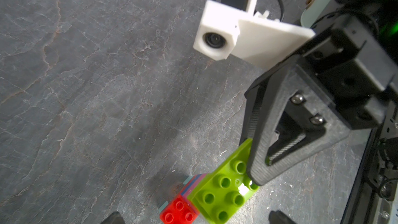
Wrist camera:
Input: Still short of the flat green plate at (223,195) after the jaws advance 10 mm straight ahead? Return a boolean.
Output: true
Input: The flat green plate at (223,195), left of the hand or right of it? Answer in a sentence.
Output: Compared with the jaws, the flat green plate at (223,195) is off to the right.
